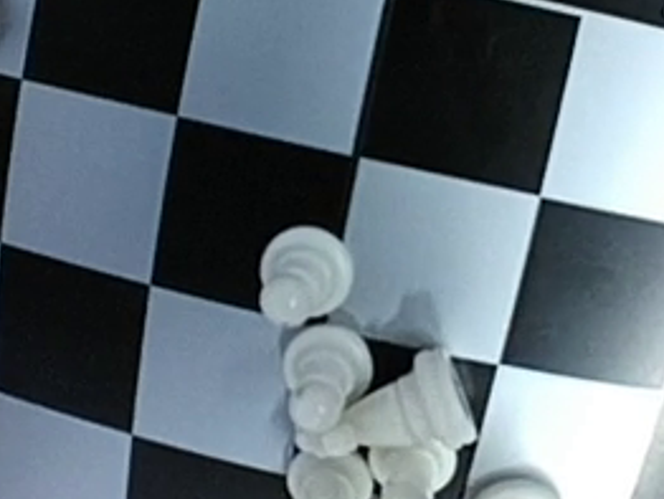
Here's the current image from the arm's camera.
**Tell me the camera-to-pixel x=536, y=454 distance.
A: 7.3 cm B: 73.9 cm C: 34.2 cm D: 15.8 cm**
D: 15.8 cm

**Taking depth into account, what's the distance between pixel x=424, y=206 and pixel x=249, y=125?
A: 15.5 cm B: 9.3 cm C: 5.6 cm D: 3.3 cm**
D: 3.3 cm

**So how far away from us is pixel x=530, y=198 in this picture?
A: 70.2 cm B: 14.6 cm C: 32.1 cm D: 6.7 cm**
B: 14.6 cm

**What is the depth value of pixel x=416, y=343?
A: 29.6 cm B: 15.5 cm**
B: 15.5 cm

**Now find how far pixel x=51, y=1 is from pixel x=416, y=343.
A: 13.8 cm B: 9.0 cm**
B: 9.0 cm

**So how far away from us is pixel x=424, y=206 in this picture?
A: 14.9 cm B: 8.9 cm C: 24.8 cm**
A: 14.9 cm

